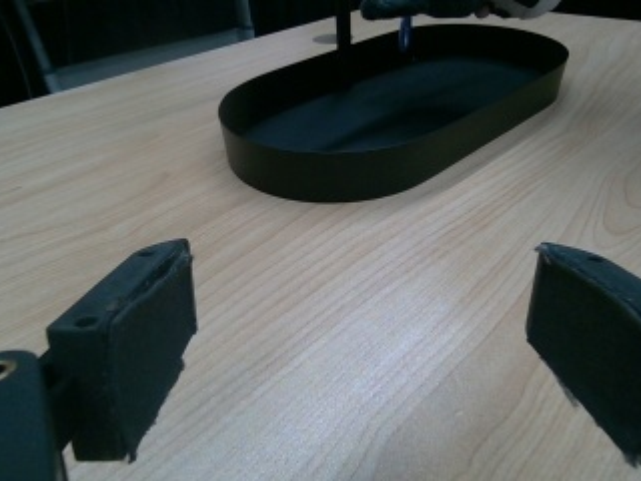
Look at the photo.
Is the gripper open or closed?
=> The gripper is open, with its two fingers far apart.
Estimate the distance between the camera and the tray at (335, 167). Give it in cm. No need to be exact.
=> Roughly 22 cm
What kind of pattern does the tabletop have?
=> It has a light wood-grain pattern.
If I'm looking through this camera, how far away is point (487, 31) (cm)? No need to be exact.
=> Roughly 40 cm
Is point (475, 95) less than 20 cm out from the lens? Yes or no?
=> No
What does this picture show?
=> A robot gripper's two dark fingers are over a light wooden surface, with a black oval tray farther back and part of some other equipment at the top edge.
